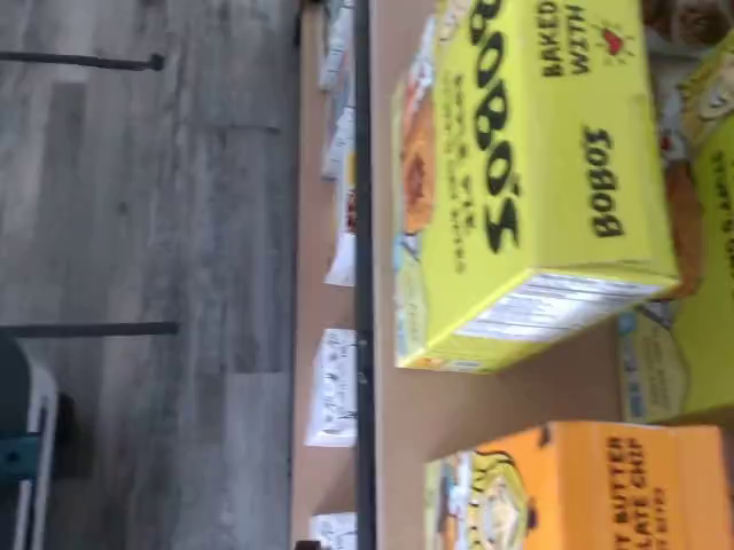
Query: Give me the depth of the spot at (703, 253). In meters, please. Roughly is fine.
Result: The spot at (703, 253) sits about 0.29 meters away.
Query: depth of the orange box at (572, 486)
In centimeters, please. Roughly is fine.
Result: The depth is 18 centimeters.
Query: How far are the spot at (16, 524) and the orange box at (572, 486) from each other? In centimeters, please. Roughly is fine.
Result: I get 62 centimeters.
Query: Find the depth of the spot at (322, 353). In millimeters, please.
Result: 830 millimeters, roughly.
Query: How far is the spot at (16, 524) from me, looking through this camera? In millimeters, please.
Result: Roughly 636 millimeters.
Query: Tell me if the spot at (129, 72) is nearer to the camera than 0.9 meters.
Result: no
